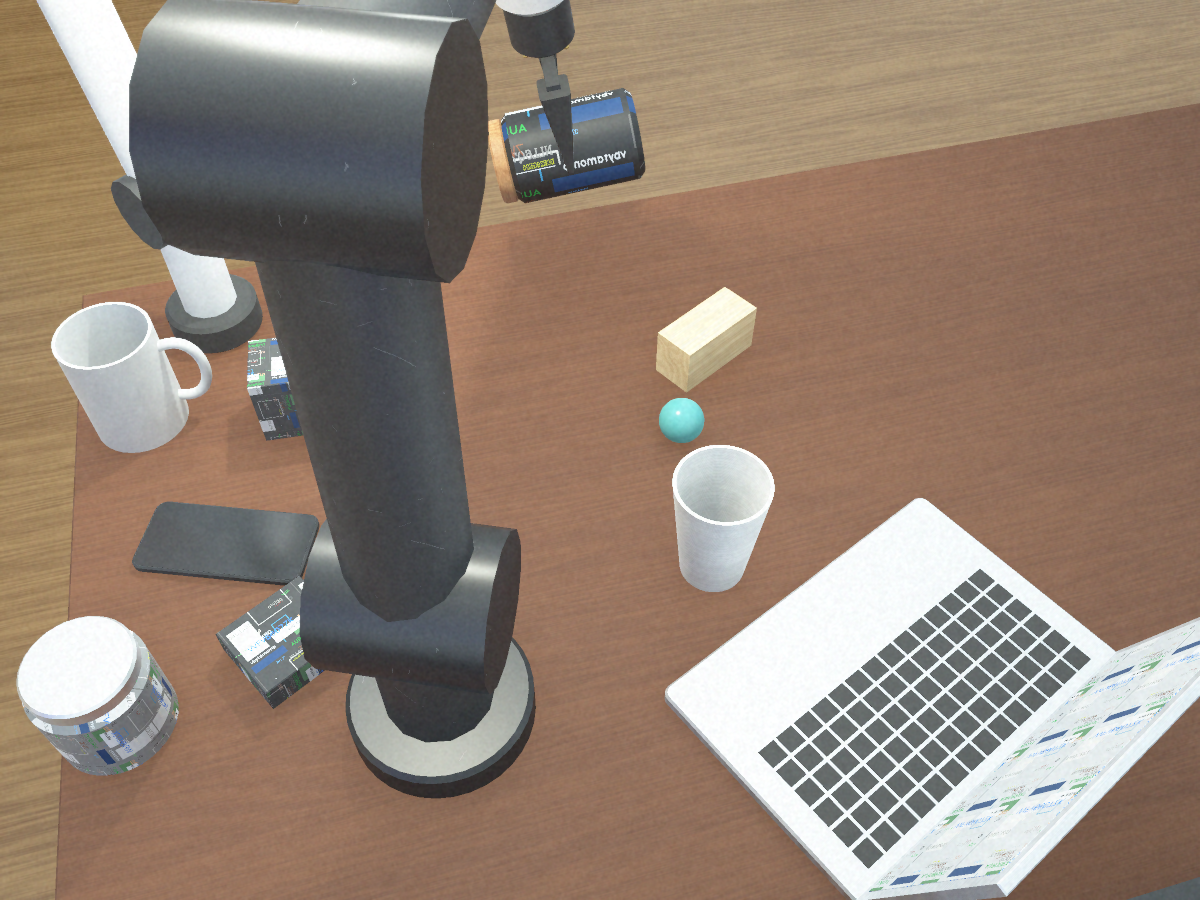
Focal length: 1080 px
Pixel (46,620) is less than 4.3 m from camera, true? Yes
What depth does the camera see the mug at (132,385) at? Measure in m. The mug at (132,385) sits about 0.959 m away.
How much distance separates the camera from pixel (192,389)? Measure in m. Approximately 1.026 m.
